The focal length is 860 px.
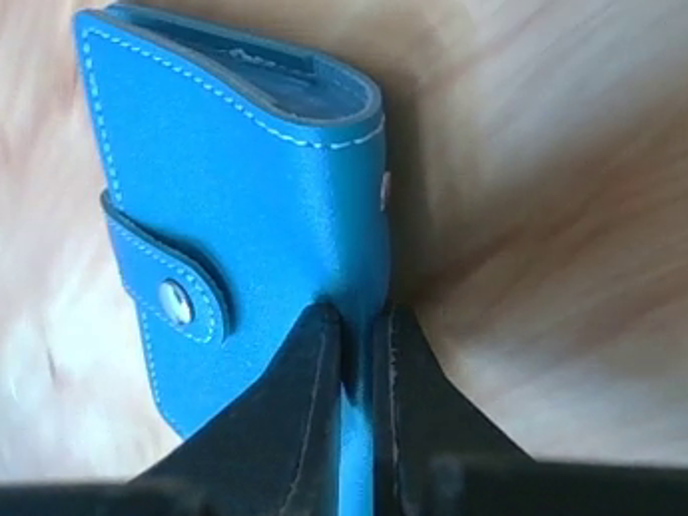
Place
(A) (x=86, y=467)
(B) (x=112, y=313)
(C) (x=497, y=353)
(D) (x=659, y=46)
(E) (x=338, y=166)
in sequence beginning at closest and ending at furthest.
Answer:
(D) (x=659, y=46) → (E) (x=338, y=166) → (C) (x=497, y=353) → (B) (x=112, y=313) → (A) (x=86, y=467)

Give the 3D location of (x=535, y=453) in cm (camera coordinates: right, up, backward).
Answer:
(3.3, -3.4, -15.0)

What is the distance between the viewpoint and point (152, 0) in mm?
161

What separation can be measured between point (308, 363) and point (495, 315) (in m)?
0.042

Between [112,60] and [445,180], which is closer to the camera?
[445,180]

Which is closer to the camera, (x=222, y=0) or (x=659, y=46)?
(x=659, y=46)

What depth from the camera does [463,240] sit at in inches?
5.30

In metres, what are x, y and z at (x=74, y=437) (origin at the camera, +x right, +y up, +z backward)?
(-0.114, -0.076, -0.369)

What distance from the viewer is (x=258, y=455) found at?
81 millimetres

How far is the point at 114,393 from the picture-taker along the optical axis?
0.298 meters

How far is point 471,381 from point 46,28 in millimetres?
127

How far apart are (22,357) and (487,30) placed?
30.0 cm

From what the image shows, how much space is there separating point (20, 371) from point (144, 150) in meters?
0.248

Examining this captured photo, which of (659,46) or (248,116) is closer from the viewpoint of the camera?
(659,46)

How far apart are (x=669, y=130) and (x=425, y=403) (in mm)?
43

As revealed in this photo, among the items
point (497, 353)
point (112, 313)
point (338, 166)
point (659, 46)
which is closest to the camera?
point (659, 46)

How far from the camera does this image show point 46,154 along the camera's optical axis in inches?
9.25

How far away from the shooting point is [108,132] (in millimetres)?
165

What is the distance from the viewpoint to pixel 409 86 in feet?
0.411

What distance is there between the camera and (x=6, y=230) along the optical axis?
29.1 centimetres

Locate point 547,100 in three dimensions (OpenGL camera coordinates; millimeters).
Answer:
(26, 20, -110)

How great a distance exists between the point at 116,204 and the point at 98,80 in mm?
29

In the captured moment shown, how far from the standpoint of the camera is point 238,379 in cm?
17.1
